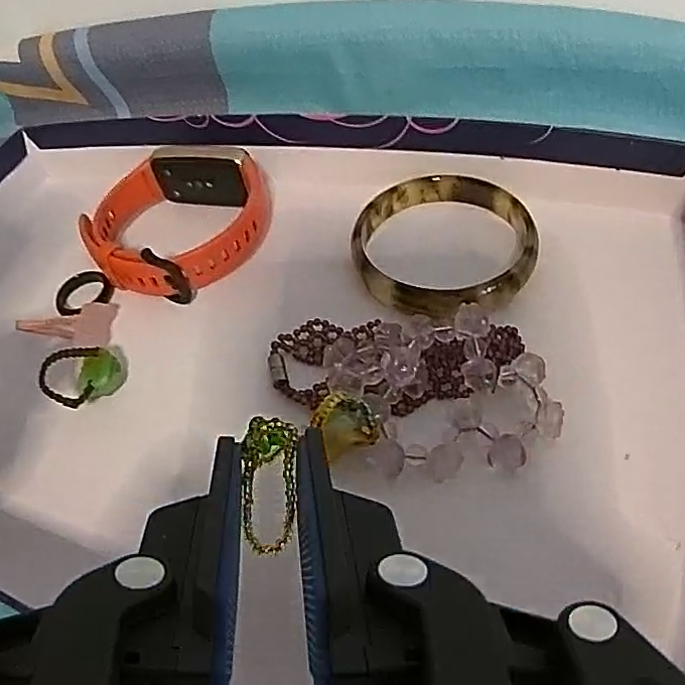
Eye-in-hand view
1. Compared with the orange watch located at (211, 177), which side edge of the frame is the green stone located at (99, 369) farther from, left or right?
right
2. Ranking the objects by how close they appear to the image's bottom edge, closest first, does the green stone located at (99, 369) rank above the orange watch located at (211, 177)?
yes
3. If the photo were cut along a vertical line running between the orange watch located at (211, 177) and the green stone located at (99, 369), which piece would hold the orange watch located at (211, 177), the right or left one?
right
